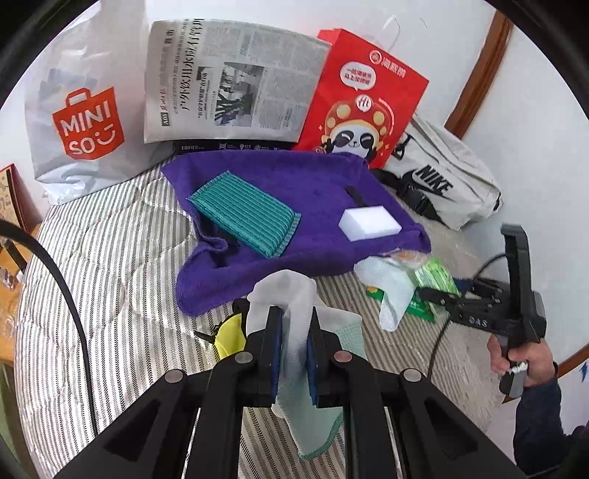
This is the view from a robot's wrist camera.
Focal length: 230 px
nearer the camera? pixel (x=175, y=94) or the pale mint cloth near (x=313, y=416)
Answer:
pale mint cloth near (x=313, y=416)
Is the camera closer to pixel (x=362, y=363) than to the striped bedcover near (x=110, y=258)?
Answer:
Yes
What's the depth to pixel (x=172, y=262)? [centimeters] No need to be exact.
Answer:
22
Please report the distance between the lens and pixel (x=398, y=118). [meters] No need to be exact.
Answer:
0.37
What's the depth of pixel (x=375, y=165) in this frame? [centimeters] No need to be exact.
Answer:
46
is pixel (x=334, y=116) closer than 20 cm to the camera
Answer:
No
